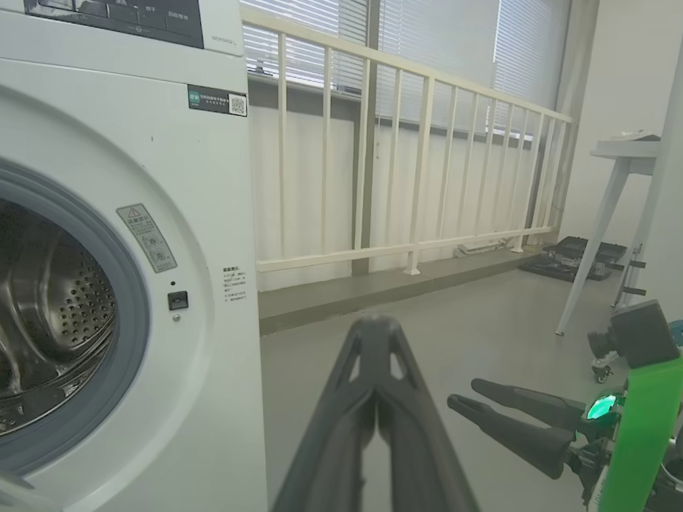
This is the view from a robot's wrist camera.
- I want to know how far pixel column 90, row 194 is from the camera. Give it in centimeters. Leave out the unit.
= 40.2
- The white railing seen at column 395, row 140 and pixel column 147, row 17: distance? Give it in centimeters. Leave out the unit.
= 121.5
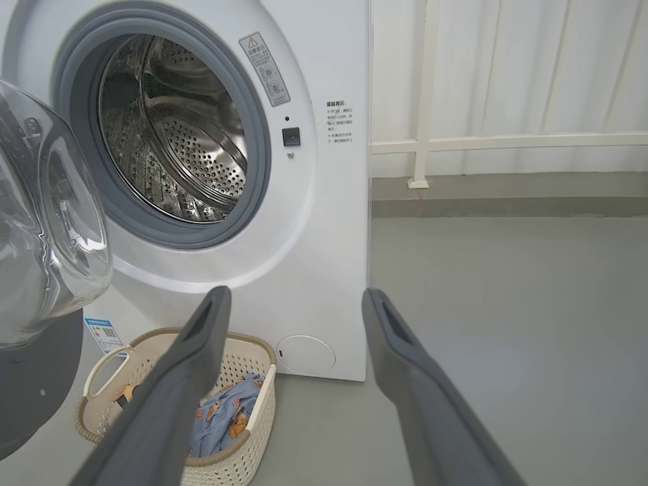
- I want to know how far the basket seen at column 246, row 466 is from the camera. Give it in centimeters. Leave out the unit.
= 42.8
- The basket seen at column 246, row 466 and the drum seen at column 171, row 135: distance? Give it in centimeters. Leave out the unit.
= 68.3
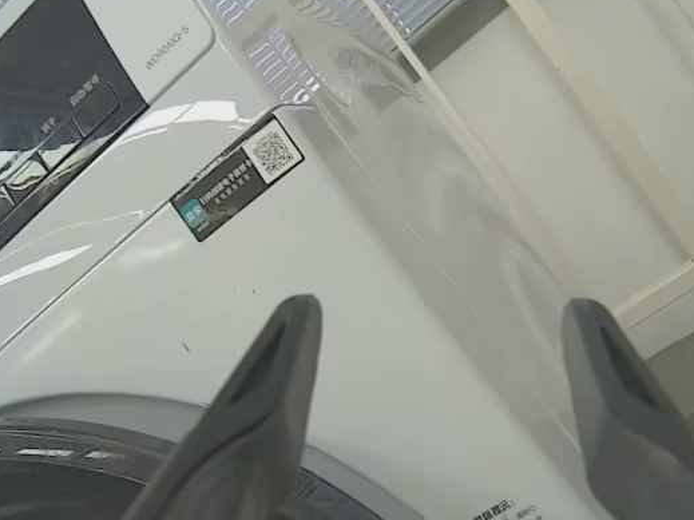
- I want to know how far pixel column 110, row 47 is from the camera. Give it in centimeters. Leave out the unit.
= 29.7
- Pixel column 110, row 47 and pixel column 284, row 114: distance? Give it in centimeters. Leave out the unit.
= 8.8
